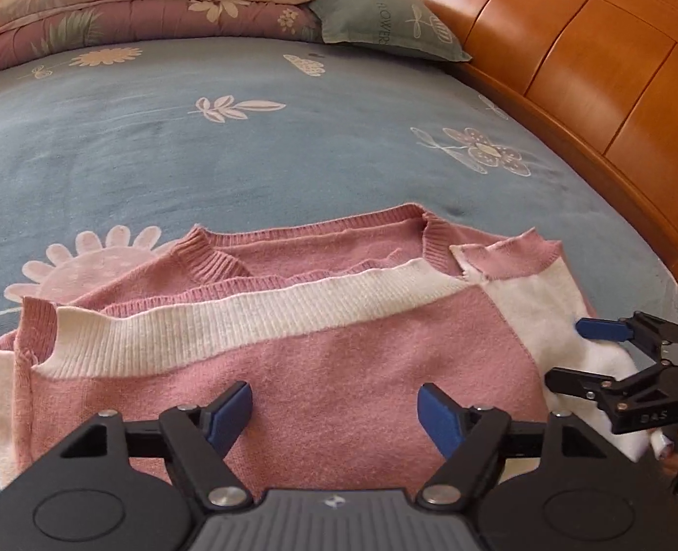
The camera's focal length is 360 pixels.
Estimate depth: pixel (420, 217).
31.8 centimetres
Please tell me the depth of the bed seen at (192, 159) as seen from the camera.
32.0 centimetres
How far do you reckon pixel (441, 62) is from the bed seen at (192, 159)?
91.8 centimetres
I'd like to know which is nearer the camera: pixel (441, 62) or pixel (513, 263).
Pixel (513, 263)
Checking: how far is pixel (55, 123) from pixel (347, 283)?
41.0 centimetres
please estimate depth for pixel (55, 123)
31.5 centimetres
